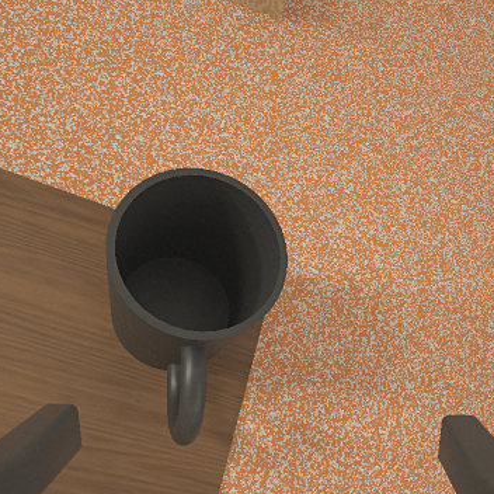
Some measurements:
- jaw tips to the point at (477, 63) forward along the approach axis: 319 millimetres
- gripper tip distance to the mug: 160 millimetres
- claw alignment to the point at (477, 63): right: 150 millimetres and up: 156 millimetres
